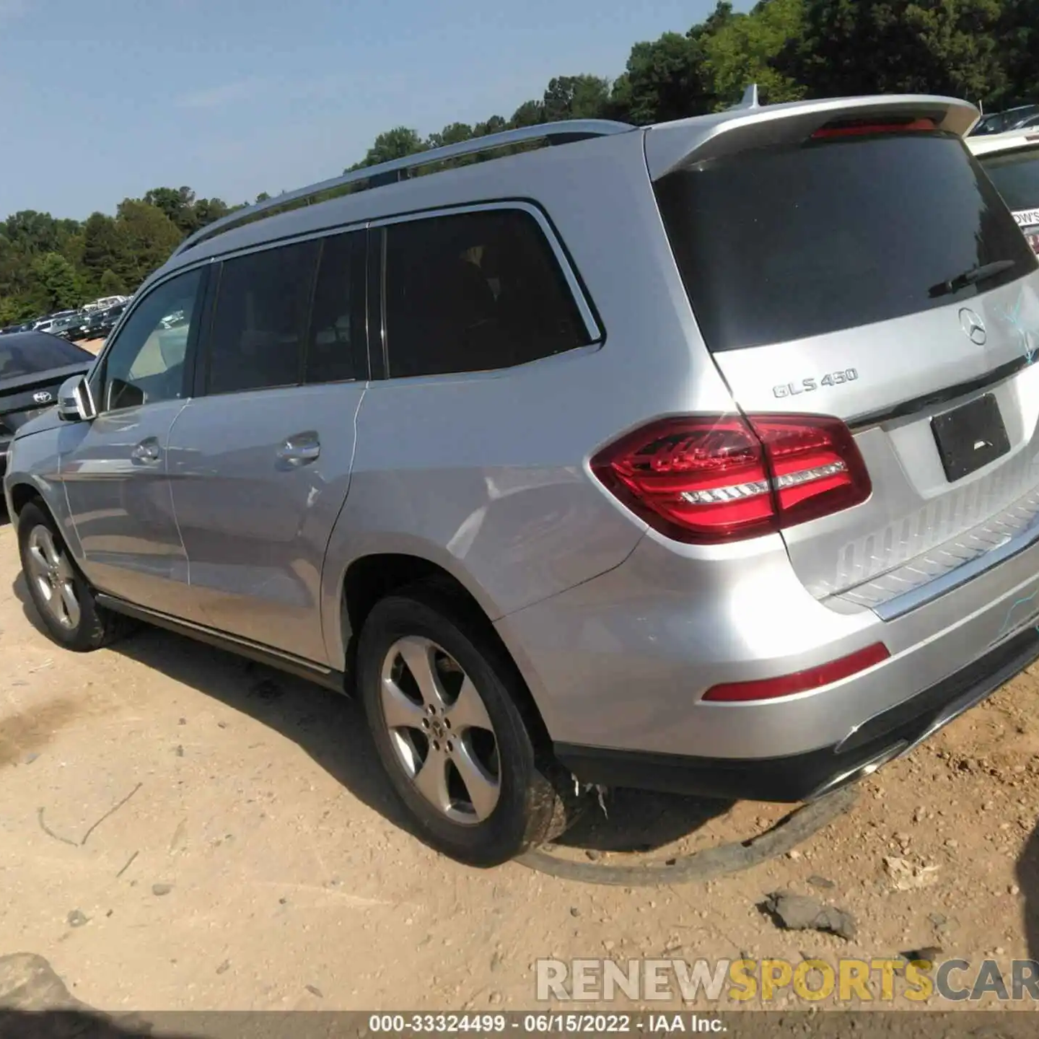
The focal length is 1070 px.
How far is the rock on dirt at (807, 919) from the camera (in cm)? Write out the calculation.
Edge pixels: (759, 907), (855, 923)
Physical span ≈ 25.1 cm
Apparent span = sqrt((855 - 759)^2 + (923 - 907)^2) = 97 px
Depth = focal length * physical span / apparent span = 1070 * 25.1 / 97 = 276.9 cm
